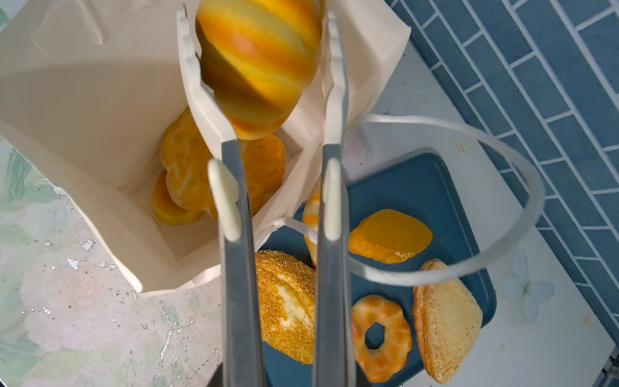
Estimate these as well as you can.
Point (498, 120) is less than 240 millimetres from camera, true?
No
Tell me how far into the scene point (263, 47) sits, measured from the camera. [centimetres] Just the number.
13
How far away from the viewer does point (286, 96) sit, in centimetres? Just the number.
15
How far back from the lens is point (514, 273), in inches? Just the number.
22
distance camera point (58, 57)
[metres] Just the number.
0.16
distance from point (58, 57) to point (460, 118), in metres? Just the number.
0.57
